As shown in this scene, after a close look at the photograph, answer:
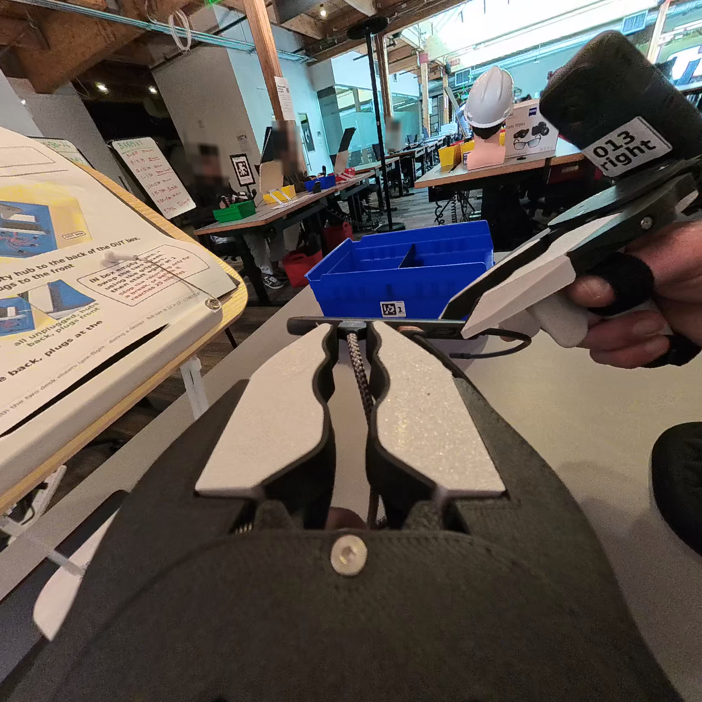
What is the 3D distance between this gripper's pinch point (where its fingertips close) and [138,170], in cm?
162.4

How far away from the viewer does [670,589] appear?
0.593ft

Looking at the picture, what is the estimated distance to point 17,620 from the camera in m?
0.246

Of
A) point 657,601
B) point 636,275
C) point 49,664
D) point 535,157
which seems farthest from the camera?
point 535,157

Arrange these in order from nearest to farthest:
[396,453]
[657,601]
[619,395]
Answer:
1. [396,453]
2. [657,601]
3. [619,395]

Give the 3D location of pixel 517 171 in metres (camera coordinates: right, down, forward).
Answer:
(0.807, -0.870, 1.426)

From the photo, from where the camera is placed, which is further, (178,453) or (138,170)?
(138,170)

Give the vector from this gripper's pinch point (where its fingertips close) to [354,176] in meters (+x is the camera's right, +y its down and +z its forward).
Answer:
(0.041, -2.092, 3.412)

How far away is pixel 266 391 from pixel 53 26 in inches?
295.99

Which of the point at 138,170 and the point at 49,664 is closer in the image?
the point at 49,664

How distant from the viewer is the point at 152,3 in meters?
3.610

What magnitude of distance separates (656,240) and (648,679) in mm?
208

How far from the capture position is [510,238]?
2.539m

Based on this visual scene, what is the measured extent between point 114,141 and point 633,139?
1.670m

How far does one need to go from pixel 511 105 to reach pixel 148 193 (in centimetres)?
169.6

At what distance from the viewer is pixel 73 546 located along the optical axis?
0.952 ft

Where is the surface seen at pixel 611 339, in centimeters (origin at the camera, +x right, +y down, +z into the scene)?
(17.0, -0.8, 19.2)

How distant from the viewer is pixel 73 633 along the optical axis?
0.044 m

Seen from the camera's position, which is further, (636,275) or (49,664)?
(636,275)

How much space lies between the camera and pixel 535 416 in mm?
300

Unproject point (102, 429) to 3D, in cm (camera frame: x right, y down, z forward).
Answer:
(-15.6, 4.9, 18.4)

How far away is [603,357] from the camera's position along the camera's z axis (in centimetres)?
20.9

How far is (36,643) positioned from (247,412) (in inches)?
13.18

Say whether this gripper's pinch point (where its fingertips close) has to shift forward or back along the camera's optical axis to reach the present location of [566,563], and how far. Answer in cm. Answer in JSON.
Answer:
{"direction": "back", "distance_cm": 9.1}

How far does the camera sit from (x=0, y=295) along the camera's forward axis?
7.46 inches

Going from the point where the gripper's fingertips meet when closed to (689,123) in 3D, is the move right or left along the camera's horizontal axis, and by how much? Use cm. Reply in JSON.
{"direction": "right", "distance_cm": 18.8}

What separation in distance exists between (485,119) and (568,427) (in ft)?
5.556
